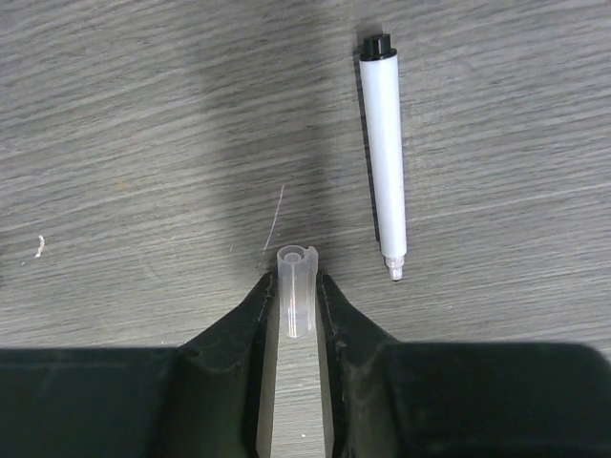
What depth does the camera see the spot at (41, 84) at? It's about 11.0cm away.
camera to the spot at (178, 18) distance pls It's about 10.0cm away.
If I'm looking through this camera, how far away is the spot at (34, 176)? Close to 12.7cm.
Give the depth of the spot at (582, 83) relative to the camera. Its depth is about 10.7cm.
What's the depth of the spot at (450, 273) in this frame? 14.7cm or so.
